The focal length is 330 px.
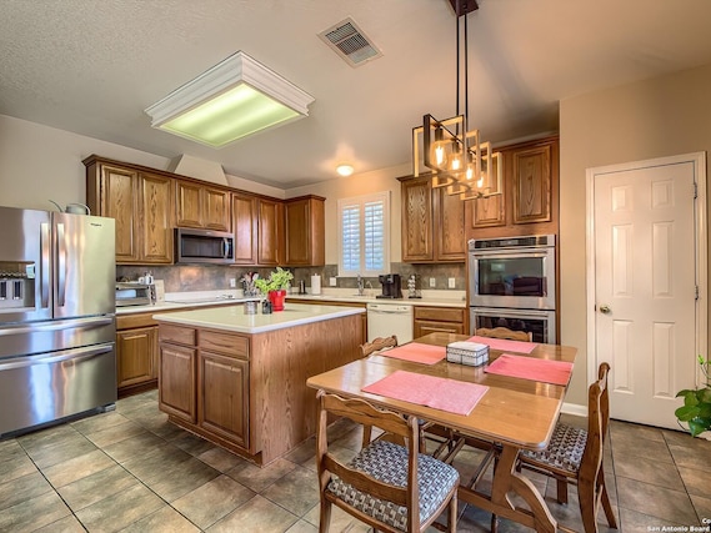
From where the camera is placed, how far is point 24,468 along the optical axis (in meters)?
2.20

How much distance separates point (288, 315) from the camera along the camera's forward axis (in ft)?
8.70

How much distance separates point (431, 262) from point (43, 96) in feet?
13.5

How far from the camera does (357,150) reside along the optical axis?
4137mm

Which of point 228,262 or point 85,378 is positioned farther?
point 228,262

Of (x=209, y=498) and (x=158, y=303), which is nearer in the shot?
(x=209, y=498)

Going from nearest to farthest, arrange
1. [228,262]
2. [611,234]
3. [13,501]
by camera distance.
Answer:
[13,501]
[611,234]
[228,262]

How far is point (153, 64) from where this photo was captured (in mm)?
2385

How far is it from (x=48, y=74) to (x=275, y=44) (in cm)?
180

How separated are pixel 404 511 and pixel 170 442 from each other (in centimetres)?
213

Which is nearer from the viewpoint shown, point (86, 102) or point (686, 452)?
point (686, 452)

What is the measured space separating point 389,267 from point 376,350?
2.80 meters

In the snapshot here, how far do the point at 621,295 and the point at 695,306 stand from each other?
0.44 metres

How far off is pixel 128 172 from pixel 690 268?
17.4 ft

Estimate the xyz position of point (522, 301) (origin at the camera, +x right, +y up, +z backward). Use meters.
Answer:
(1.60, -0.34, -3.21)

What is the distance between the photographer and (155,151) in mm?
4134

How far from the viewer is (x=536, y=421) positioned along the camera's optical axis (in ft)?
3.78

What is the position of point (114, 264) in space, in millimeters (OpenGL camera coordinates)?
(-2317, 23, -3200)

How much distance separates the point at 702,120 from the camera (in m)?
2.52

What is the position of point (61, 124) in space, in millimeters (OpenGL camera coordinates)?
(-2958, 1433, -3355)

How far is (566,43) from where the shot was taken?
2.24m

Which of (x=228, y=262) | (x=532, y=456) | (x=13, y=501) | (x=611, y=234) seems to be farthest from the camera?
(x=228, y=262)

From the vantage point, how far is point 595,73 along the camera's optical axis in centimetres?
259
